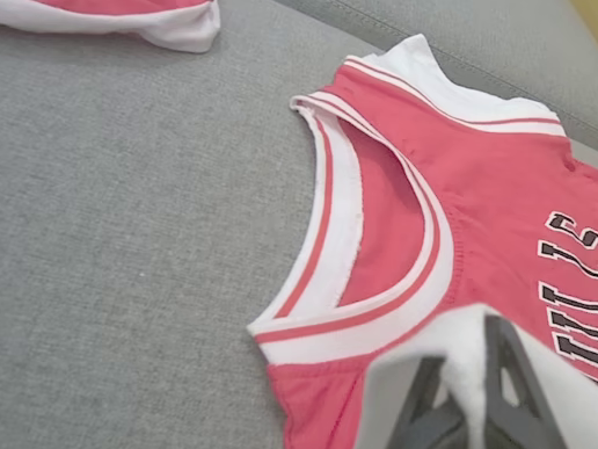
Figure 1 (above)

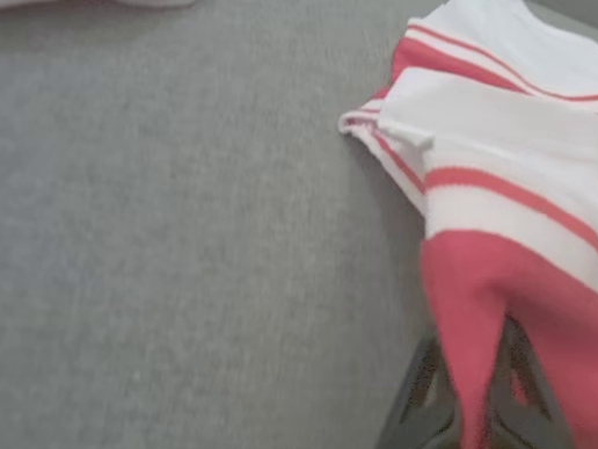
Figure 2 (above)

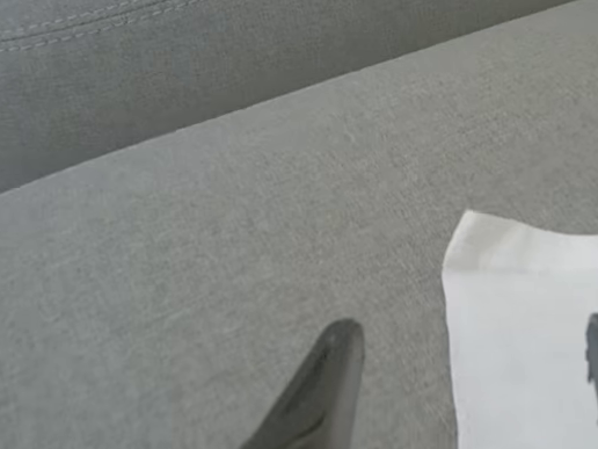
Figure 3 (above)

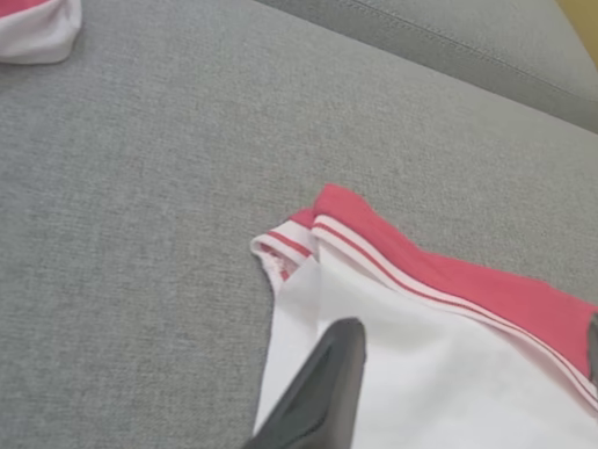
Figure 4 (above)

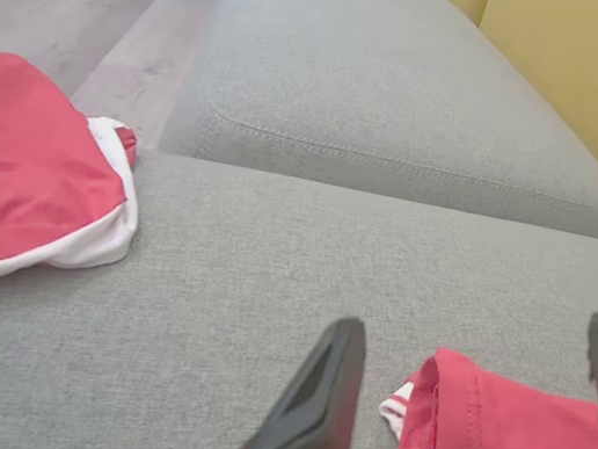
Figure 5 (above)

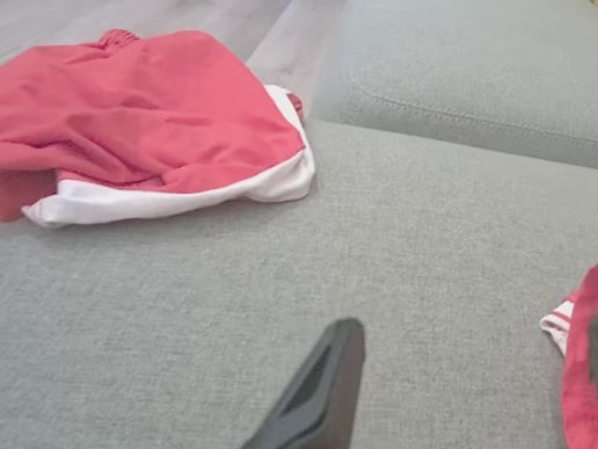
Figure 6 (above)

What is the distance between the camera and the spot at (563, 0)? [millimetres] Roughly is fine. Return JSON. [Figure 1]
{"value_mm": 992}

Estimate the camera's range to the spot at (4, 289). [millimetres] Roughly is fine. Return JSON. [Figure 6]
{"value_mm": 264}

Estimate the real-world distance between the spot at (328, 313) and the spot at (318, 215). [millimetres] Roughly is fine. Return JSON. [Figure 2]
{"value_mm": 36}

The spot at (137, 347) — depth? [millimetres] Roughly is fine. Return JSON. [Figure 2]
{"value_mm": 160}

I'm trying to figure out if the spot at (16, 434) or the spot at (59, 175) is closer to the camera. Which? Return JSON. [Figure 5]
{"value": "spot at (16, 434)"}

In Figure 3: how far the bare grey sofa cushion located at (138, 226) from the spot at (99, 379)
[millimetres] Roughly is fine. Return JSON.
{"value_mm": 57}

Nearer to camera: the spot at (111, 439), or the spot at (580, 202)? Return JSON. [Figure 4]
{"value": "spot at (111, 439)"}

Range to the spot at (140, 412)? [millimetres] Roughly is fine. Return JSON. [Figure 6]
{"value_mm": 211}

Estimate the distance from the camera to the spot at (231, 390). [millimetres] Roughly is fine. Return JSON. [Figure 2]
{"value_mm": 157}

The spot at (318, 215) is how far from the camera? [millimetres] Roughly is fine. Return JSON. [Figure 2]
{"value_mm": 196}

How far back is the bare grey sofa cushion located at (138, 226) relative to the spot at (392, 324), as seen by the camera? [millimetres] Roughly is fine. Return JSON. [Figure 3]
{"value_mm": 46}

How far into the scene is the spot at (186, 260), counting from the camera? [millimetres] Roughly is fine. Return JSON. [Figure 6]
{"value_mm": 279}

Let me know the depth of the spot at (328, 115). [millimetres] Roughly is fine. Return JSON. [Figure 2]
{"value_mm": 226}

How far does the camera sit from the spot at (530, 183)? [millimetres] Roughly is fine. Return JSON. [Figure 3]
{"value_mm": 199}

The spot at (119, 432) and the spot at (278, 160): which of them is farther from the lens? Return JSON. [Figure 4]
{"value": "spot at (278, 160)"}

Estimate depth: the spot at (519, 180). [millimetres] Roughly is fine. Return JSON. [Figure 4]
{"value_mm": 329}

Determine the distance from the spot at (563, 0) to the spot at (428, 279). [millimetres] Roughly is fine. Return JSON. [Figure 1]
{"value_mm": 972}

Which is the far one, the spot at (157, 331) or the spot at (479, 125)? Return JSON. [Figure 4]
{"value": "spot at (479, 125)"}

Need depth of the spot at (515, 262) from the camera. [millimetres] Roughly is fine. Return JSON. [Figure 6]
{"value_mm": 285}

